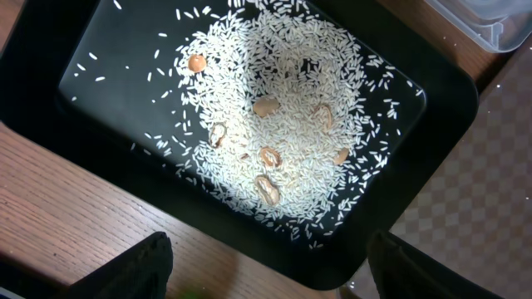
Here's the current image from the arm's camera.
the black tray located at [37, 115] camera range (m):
0.180
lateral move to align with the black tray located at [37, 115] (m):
left 0.155
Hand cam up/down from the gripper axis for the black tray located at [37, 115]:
up
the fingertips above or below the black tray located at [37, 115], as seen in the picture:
below
